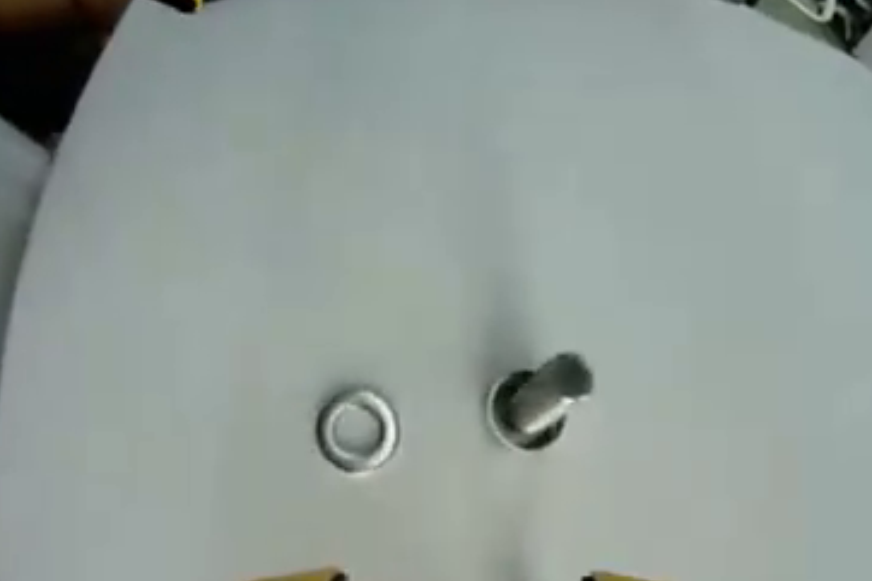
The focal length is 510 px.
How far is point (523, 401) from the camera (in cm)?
20.0
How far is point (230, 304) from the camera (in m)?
0.230
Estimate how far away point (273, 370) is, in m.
0.223
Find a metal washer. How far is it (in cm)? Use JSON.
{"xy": [369, 403], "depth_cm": 22.2}
